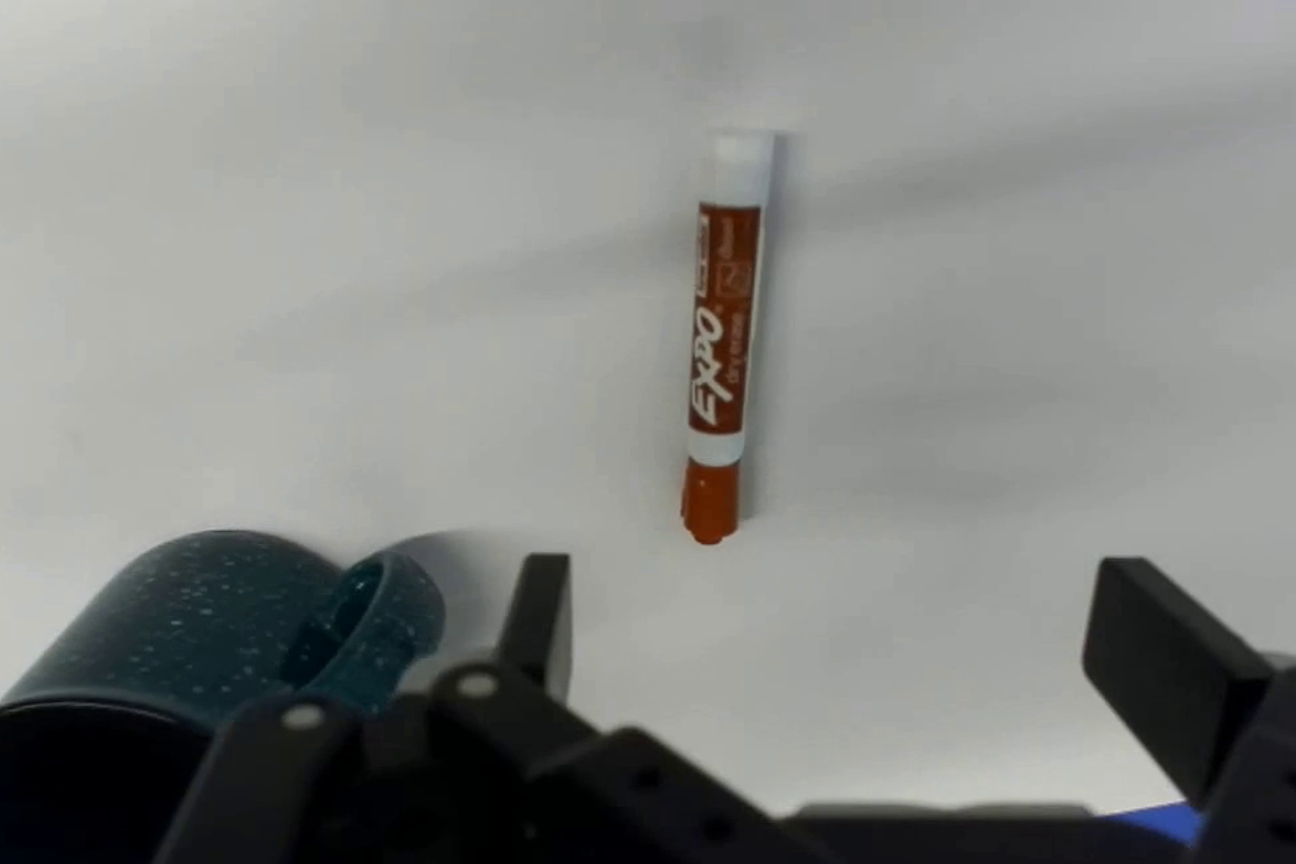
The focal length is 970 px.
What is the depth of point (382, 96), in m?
0.26
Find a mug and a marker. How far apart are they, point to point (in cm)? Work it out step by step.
Mug: pixel (228, 621), depth ≈ 27.2 cm
Marker: pixel (740, 147), depth ≈ 26.2 cm
Gap in the image plane ≈ 19.2 cm
Depth gap = 27.2 - 26.2 = 1.0 cm
Straight-line distance = √(gap in the image plane² + depth gap²) = √(19.2² + 1.0²) = 19.2 cm
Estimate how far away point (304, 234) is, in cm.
27.1
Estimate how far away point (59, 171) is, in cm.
26.2
